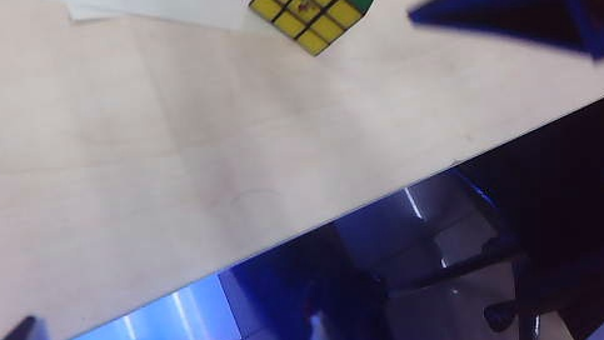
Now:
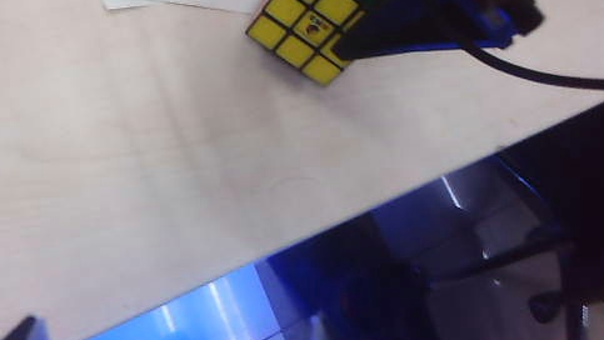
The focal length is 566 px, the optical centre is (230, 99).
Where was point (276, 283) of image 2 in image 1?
[239, 293]
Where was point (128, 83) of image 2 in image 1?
[93, 93]
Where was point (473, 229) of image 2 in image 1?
[433, 239]
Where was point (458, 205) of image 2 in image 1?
[419, 215]
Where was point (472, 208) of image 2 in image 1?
[432, 218]
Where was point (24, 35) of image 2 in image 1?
out of view
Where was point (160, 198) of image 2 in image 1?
[122, 209]
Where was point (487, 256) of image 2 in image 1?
[446, 266]
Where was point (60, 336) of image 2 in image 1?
out of view
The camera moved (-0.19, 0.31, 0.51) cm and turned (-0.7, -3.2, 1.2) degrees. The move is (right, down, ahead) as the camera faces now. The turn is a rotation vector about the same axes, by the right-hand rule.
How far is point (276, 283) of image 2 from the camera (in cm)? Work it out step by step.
Match in image 1: (239, 293)
Lens distortion: small
Corrected for the turn = (239, 293) rotated by (0.7, 3.2, -1.2) degrees = (275, 285)
Parallax in y = 285 - 283 = 2 px, too small to triangulate
Estimated depth: about 107.0 cm
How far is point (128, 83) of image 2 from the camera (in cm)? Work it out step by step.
Match in image 1: (93, 93)
Lens distortion: small
Corrected for the turn = (93, 93) rotated by (0.7, 3.2, -1.2) degrees = (126, 89)
Parallax in y = 89 - 83 = 6 px, too small to triangulate
Estimated depth: about 30.1 cm
